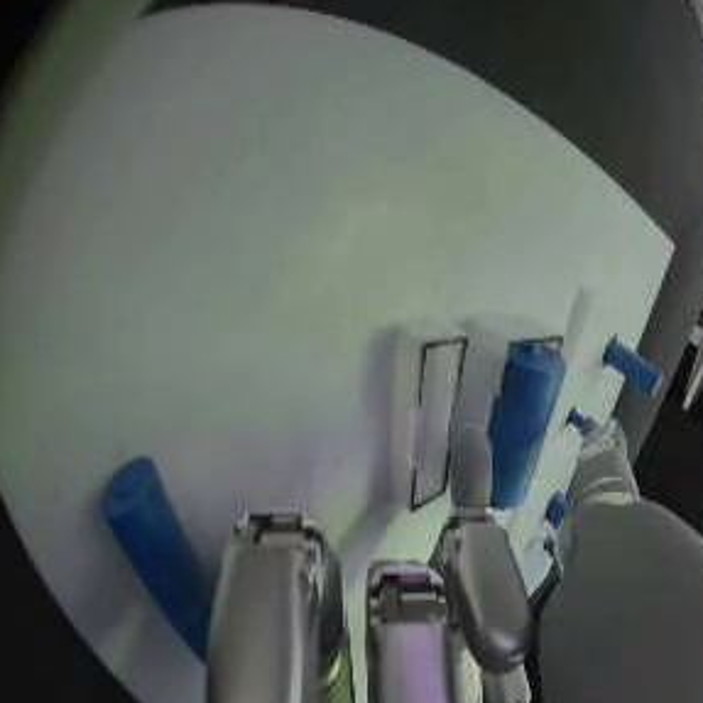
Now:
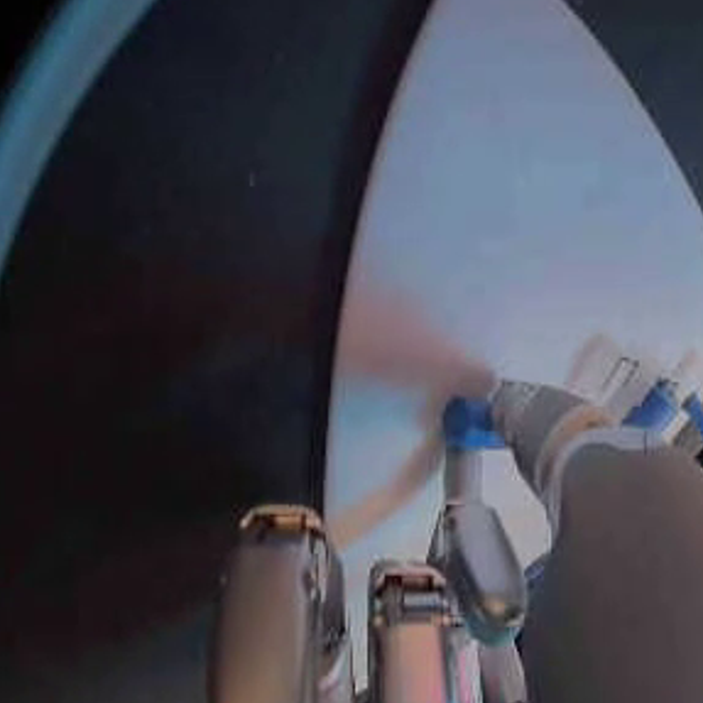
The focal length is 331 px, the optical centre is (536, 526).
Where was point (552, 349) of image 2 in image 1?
[310, 391]
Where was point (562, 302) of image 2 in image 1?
[279, 327]
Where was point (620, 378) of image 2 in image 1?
[445, 372]
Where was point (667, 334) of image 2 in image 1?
[525, 279]
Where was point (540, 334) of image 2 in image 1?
[271, 387]
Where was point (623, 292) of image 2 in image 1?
[393, 254]
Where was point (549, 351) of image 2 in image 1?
[308, 396]
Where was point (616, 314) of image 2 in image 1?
[400, 290]
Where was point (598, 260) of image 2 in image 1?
[308, 236]
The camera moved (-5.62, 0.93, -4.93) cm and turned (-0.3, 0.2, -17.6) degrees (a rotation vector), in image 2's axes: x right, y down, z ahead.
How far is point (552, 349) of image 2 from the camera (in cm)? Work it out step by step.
Same point in image 1: (310, 391)
Lens distortion: too large to triangulate
Depth ≈ 12.4 cm
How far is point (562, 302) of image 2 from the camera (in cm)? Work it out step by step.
Same point in image 1: (279, 327)
Lens distortion: too large to triangulate
Depth ≈ 10.8 cm
